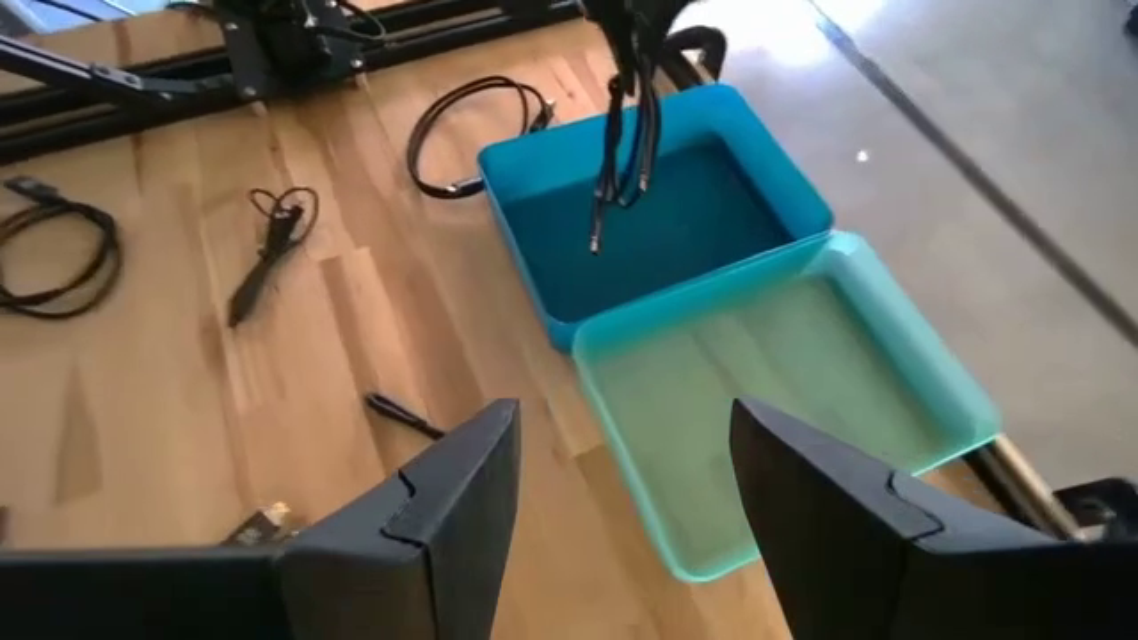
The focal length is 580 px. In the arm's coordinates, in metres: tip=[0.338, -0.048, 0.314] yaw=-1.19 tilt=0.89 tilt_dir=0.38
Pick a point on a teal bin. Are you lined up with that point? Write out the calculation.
Teal bin: pixel (801, 331)
Spot straight below the gripper: (599, 592)
Offset right in the picture ≈ 0.177 m
Offset up in the picture ≈ 0.204 m
Picture right, in the arm's axes = (cos(yaw), sin(yaw)) = (cos(-1.19), sin(-1.19)) = (0.372, -0.928)
Picture up, in the arm's axes = (-sin(yaw), cos(yaw)) = (0.928, 0.372)
Move = offset right × picture right + offset up × picture up = 0.177 × (0.372, -0.928) + 0.204 × (0.928, 0.372) = (0.255, -0.088) m
New position = tip + move = (0.338, -0.048) + (0.255, -0.088) = (0.593, -0.136) m
Distance to move = √(0.255² + (-0.088)²) = 0.270 m
Lined up (within 0.02 m)? 0.270 ≥ 0.02, so no
